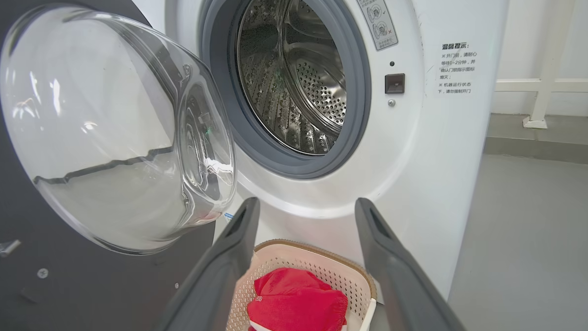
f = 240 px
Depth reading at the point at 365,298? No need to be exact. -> 420 mm
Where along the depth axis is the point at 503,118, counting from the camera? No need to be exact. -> 928 mm
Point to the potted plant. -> No potted plant in this image
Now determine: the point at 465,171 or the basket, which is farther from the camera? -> The basket
